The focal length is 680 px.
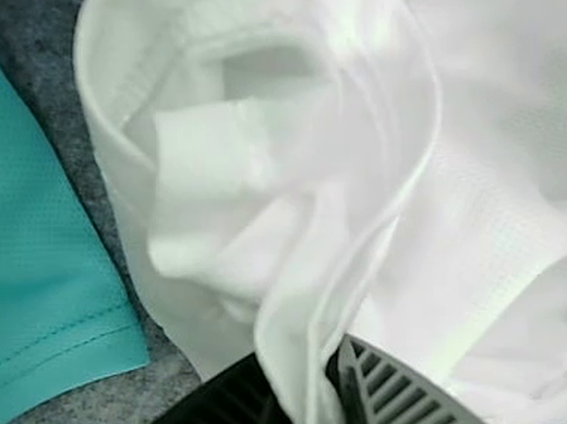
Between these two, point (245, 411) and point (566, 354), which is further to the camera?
point (566, 354)

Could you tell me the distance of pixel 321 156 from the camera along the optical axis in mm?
144

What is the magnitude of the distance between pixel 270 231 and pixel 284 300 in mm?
15

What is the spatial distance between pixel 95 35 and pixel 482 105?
0.083 meters

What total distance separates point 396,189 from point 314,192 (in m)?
0.019

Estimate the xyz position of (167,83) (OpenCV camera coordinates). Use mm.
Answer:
(-23, -25, 139)

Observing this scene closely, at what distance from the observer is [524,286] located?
0.506 feet

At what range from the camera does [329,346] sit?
0.142m

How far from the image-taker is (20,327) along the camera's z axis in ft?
0.554

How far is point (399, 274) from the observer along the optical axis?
0.512ft

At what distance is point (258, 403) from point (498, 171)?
0.076 m

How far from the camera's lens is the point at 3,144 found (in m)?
0.148

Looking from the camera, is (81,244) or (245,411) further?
(81,244)

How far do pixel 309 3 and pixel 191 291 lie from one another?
0.066 m

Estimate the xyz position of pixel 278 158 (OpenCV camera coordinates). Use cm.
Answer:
(-0.1, -1.1, 14.2)

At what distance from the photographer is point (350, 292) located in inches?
5.85

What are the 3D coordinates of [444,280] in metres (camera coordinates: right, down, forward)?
(0.038, 0.016, 0.156)

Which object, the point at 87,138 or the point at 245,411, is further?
the point at 87,138

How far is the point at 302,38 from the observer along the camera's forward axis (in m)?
0.135

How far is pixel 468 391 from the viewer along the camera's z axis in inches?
6.73

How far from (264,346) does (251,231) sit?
0.081ft
